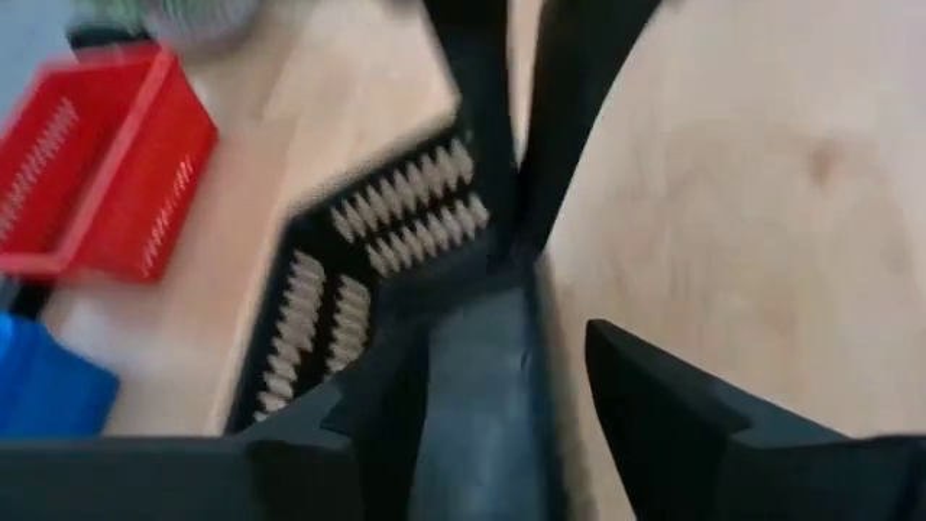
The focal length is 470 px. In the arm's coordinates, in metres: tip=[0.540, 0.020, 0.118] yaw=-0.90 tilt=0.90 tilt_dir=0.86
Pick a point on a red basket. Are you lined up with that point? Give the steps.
Red basket: at (91, 113)
Spot straight below the gripper: (550, 432)
Offset right in the image ~ -0.301 m
Offset up in the image ~ 0.222 m
Image right, in the arm's axes = (cos(yaw), sin(yaw)) = (cos(-0.90), sin(-0.90)) = (0.622, -0.783)
Image up, in the arm's axes = (-sin(yaw), cos(yaw)) = (0.783, 0.622)
Move = offset right * image right + offset up * image up = -0.301 * (0.622, -0.783) + 0.222 * (0.783, 0.622) = (-0.013, 0.374) m
Target = tip + move = (0.540, 0.020) + (-0.013, 0.374) = (0.527, 0.394) m
Length of the move = sqrt((-0.013)**2 + 0.374**2) = 0.374 m
Lined up (within 0.02 m)? 0.374 >= 0.02, so no
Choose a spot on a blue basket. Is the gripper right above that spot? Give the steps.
Blue basket: at (60, 390)
Spot straight below the gripper: (550, 432)
Offset right in the image ~ -0.238 m
Offset up in the image ~ 0.024 m
Image right, in the arm's axes = (cos(yaw), sin(yaw)) = (cos(-0.90), sin(-0.90)) = (0.622, -0.783)
Image up, in the arm's axes = (-sin(yaw), cos(yaw)) = (0.783, 0.622)
Move = offset right * image right + offset up * image up = -0.238 * (0.622, -0.783) + 0.024 * (0.783, 0.622) = (-0.129, 0.201) m
Target = tip + move = (0.540, 0.020) + (-0.129, 0.201) = (0.411, 0.221) m
Length of the move = sqrt((-0.129)**2 + 0.201**2) = 0.239 m
Lined up (within 0.02 m)? 0.239 >= 0.02, so no
